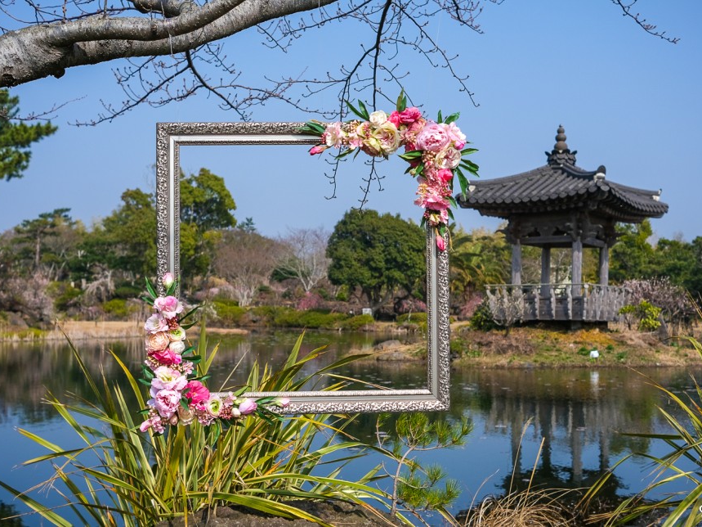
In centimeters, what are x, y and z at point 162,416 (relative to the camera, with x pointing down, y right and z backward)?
(48, -60, -224)

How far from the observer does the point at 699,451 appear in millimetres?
2778

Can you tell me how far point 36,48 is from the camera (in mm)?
2355

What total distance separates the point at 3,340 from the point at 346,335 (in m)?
7.23

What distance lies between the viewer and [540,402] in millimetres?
7651

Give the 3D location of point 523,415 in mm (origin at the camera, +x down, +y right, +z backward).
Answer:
(1491, 1696, -6921)

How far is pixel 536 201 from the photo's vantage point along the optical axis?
12.2m

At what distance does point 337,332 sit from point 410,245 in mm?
7975

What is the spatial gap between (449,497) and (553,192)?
9897 millimetres

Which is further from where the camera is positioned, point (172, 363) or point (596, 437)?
point (596, 437)

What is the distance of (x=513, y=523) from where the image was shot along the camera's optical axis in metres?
2.88

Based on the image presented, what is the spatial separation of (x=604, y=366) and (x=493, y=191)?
12.3 ft

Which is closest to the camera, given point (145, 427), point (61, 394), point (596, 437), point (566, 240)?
point (145, 427)

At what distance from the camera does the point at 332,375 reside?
8.38ft

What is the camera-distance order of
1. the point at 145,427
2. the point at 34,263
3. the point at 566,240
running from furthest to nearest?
the point at 34,263 → the point at 566,240 → the point at 145,427

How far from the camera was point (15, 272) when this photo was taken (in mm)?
17964

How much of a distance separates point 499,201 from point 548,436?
7060 mm

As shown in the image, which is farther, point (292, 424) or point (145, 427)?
point (292, 424)

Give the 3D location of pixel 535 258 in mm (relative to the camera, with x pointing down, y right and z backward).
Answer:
(-184, 6398, -24377)

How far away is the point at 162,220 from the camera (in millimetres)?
2426

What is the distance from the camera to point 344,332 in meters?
15.6

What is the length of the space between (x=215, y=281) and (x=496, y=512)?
59.1ft

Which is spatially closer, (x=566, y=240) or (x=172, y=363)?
(x=172, y=363)
